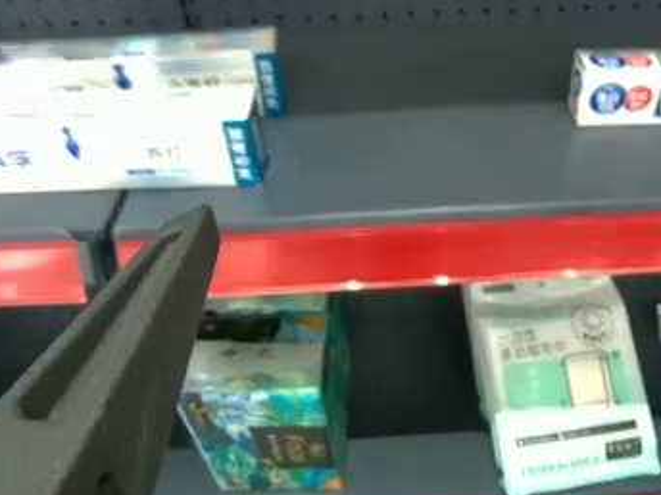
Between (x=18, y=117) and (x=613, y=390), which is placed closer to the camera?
(x=18, y=117)

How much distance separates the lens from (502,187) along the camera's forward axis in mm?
370

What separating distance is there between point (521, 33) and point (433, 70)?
118 millimetres

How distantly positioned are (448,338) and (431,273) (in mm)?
452

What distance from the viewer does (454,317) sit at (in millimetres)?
808

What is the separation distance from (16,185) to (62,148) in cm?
4.7

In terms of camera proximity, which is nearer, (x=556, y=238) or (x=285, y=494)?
(x=556, y=238)

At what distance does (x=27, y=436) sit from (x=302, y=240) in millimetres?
277

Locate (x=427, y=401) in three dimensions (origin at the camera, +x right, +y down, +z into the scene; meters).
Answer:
(0.117, 0.184, 0.740)

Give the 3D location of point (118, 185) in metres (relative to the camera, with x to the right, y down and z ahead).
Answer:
(-0.126, -0.037, 0.409)

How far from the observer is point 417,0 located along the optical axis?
0.595 meters

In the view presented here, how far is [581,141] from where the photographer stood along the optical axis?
408 millimetres

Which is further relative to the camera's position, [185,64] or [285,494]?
[285,494]

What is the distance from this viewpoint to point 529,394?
2.120 feet

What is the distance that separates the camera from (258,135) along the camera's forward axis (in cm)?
39.2

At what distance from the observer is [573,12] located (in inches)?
23.11

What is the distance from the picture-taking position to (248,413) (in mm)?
568

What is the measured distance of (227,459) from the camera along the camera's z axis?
0.639 meters

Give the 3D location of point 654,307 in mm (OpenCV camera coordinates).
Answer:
(434, 82, 800)

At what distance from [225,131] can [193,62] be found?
9.5 cm

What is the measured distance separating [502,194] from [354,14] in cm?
31.6
